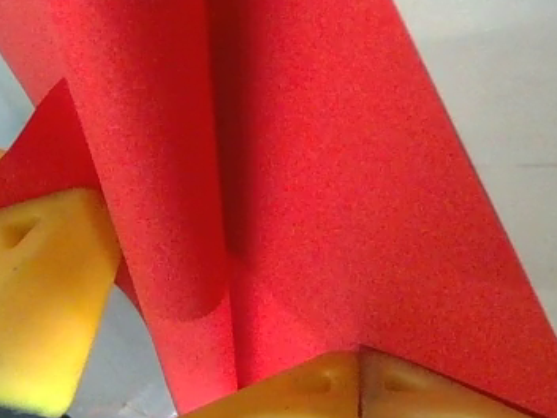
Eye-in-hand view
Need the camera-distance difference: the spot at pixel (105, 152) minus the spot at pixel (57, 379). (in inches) -1.4
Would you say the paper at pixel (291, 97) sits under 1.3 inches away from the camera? no
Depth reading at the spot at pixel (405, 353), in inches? 3.3
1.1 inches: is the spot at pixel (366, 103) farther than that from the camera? yes
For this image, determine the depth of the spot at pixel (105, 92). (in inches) 2.8
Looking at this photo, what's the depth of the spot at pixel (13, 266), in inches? 4.1
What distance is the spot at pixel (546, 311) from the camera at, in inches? 2.4
